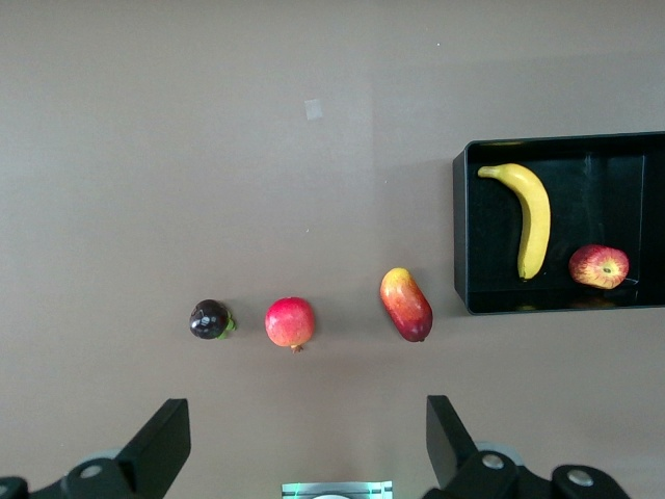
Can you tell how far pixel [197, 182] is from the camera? 64.5 centimeters from the camera.
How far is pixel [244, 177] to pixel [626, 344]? 68.4 centimeters
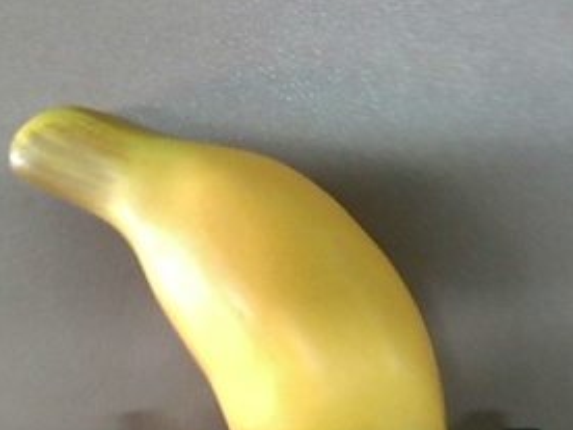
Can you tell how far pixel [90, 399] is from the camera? 16.5 centimeters from the camera.
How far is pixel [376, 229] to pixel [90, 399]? 6.6 centimeters
